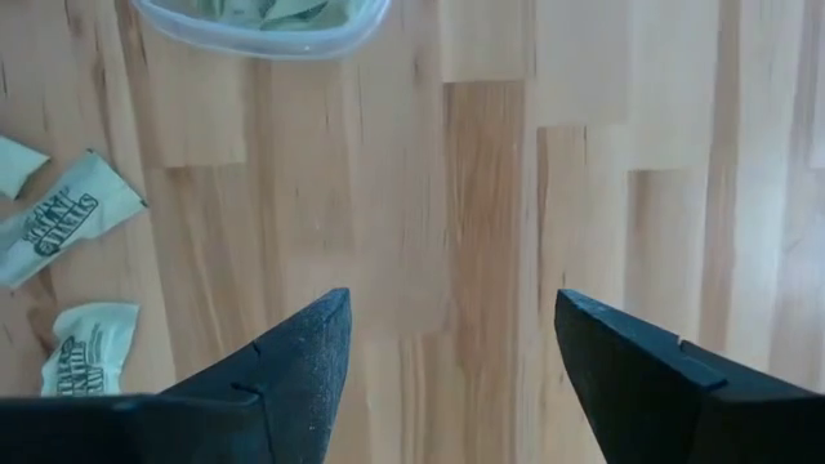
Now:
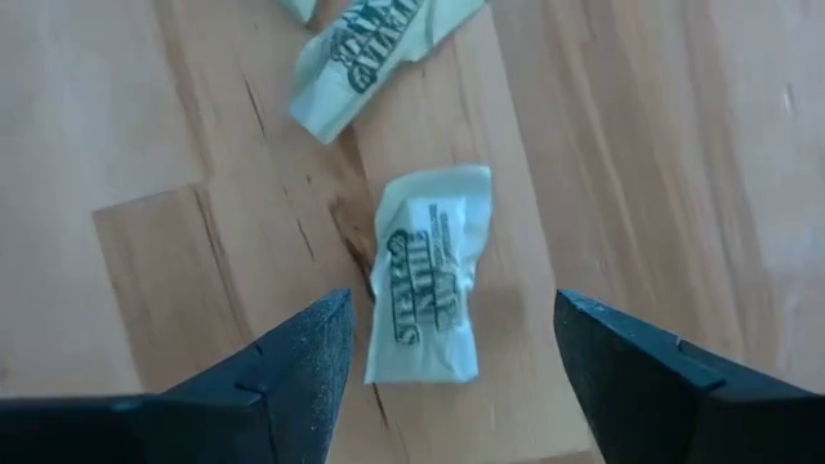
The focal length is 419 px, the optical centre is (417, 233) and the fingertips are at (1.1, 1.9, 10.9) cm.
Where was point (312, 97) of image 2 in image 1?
[5, 260]
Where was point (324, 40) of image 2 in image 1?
[19, 222]
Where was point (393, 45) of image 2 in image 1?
[72, 231]
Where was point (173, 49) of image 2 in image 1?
out of view
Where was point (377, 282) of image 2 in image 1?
[47, 370]
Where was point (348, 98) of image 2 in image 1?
[36, 259]
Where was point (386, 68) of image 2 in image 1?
[67, 242]
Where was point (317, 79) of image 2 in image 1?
[11, 248]
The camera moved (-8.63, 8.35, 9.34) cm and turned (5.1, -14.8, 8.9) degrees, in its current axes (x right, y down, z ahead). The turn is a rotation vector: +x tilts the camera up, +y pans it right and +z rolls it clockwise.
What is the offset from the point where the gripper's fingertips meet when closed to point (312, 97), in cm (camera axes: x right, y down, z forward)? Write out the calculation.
Match in image 1: (5, 260)
Lens distortion: small
With the camera's turn undone = (5, 260) rotated by (-5.1, 14.8, -8.9) degrees = (183, 335)
Disparity in y = 335 - 97 = 238 px
Pixels from centre = 335 - 233 = 102 px
Depth = (focal length * move down - pixels from centre * move ahead) / disparity = (419 * 8.35 - 102 * 9.34) / 238 = (3498.65 - 952.68) / 238 = 2545.97 / 238 = 10.7 cm
Right of the camera = (x - centre x) * depth / focal length = (312 - 417) * 10.7 / 419 = -2.7 cm
Down from the camera = (y - centre y) * depth / focal length = (97 - 233) * 10.7 / 419 = -3.5 cm
From the fingertips = (right, down, depth) - fingertips = (-2.7, -3.5, 10.7) - (1.1, 1.9, 10.9) = (-3.8, -5.4, -0.2) cm
Between the fingers? no
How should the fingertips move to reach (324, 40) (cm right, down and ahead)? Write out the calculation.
Match in image 1: (19, 222)
Lens distortion: small
With the camera's turn undone = (19, 222) rotated by (-5.1, 14.8, -8.9) degrees = (190, 302)
Disparity in y = 302 - 40 = 262 px
Pixels from centre = 302 - 233 = 69 px
Depth = (focal length * move down - pixels from centre * move ahead) / disparity = (419 * 8.35 - 69 * 9.34) / 262 = (3498.65 - 644.46) / 262 = 2854.19 / 262 = 10.9 cm
Right of the camera = (x - centre x) * depth / focal length = (324 - 417) * 10.9 / 419 = -2.4 cm
Down from the camera = (y - centre y) * depth / focal length = (40 - 233) * 10.9 / 419 = -5.0 cm
From the fingertips = (right, down, depth) - fingertips = (-2.4, -5.0, 10.9) - (1.1, 1.9, 10.9) = (-3.5, -6.9, 0.0) cm
Between the fingers? no
